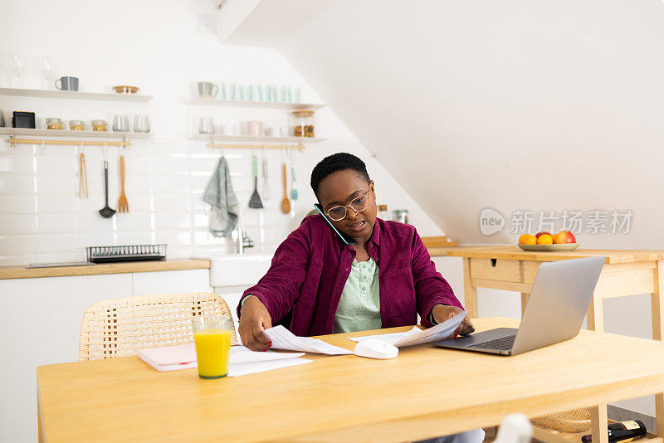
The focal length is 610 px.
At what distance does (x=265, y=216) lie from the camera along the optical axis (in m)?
3.87

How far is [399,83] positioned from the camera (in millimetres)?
3277

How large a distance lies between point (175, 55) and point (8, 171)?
1154 mm

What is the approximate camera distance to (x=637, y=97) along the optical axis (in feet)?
7.47

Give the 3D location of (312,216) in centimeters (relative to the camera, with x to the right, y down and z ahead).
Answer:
(-6, -1, 186)

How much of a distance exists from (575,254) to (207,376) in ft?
6.31

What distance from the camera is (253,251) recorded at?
383 centimetres

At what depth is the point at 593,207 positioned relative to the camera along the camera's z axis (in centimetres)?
296

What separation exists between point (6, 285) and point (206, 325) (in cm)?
207

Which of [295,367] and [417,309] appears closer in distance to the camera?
[295,367]

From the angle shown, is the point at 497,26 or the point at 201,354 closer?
the point at 201,354

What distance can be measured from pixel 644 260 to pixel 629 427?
2.21 feet

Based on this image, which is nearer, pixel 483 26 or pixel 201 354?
pixel 201 354

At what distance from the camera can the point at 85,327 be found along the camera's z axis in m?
1.54

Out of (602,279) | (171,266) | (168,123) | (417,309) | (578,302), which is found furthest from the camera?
(168,123)

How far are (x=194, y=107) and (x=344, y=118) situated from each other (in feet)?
3.20

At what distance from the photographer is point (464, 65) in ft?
9.32

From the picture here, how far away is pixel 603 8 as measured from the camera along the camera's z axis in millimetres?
2094

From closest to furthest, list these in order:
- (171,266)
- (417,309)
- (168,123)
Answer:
(417,309) → (171,266) → (168,123)

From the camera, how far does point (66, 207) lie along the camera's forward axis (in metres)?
3.39

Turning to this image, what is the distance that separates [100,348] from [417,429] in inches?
40.9

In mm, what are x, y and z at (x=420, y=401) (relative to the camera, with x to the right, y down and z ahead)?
(129, 262, 886)

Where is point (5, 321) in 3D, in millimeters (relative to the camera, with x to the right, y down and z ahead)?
(-1460, 447, 2717)
